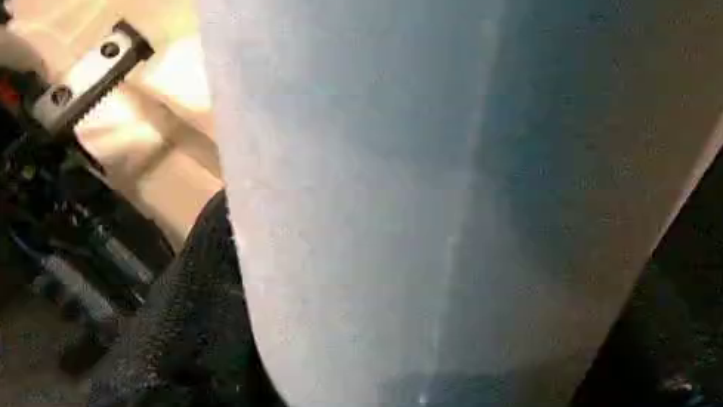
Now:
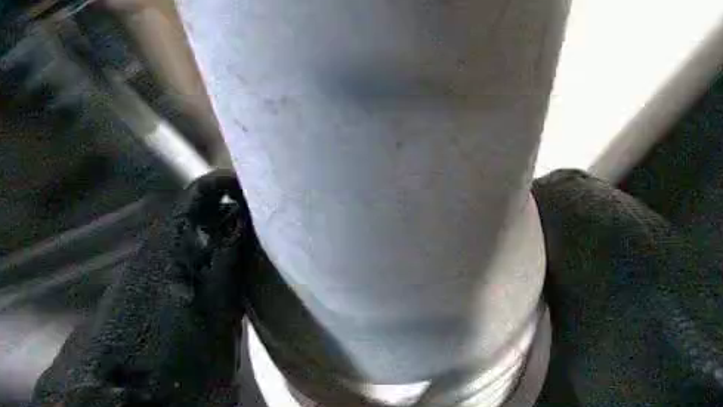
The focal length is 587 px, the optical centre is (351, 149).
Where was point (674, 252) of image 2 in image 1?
on the gripper
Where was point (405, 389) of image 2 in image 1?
out of view
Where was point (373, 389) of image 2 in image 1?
out of view
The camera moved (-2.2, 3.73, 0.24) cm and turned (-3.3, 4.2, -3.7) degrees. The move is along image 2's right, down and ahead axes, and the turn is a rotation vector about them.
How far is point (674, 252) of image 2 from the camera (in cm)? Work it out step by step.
Same point in image 1: it moves with the camera, so can't triangulate
Depth by eye ≈ 7.5 cm
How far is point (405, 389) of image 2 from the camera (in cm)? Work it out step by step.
Same point in image 1: out of view, so can't triangulate
Depth by eye ≈ 8.5 cm
